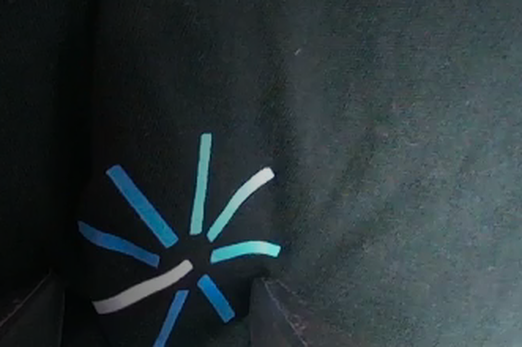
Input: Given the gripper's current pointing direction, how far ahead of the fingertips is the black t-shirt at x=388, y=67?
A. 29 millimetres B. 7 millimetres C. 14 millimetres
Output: A. 29 millimetres
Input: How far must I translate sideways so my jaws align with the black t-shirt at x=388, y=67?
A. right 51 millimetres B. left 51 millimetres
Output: A. right 51 millimetres
